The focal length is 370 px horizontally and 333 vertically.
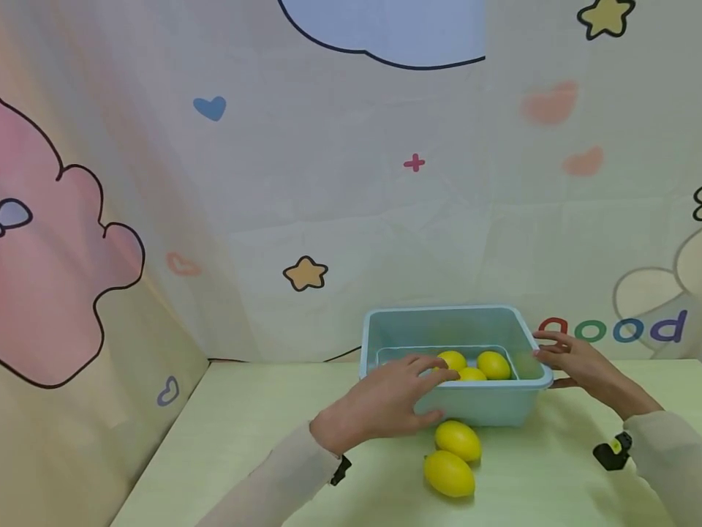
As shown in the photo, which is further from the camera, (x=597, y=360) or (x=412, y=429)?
(x=597, y=360)

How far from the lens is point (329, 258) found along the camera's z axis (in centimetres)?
72.1

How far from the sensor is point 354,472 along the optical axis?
0.589 metres

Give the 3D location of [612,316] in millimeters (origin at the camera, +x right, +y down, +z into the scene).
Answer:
(496, 112, 709)

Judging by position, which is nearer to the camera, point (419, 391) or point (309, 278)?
point (419, 391)

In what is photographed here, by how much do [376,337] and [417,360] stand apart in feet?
1.009

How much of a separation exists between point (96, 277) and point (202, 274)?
181 mm

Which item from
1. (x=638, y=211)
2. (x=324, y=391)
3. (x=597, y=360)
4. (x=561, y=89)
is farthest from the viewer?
(x=324, y=391)

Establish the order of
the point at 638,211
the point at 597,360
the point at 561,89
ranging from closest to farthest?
the point at 597,360 → the point at 561,89 → the point at 638,211

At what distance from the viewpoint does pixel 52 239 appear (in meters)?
0.544

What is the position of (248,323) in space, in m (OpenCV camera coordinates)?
(-0.216, 0.140, 0.789)

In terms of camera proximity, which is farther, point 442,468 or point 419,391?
point 442,468

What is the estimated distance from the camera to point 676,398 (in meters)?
1.038

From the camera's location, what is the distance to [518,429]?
0.630 meters

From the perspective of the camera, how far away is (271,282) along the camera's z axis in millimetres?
742

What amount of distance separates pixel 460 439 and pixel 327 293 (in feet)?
1.191

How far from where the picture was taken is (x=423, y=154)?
624mm

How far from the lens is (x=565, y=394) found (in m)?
0.676

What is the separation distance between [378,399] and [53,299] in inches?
19.18

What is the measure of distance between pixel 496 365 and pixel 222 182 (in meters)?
0.632

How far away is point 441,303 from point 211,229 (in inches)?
18.48

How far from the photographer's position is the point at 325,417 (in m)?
0.413

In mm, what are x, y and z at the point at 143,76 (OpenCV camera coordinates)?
(-321, -319, 580)
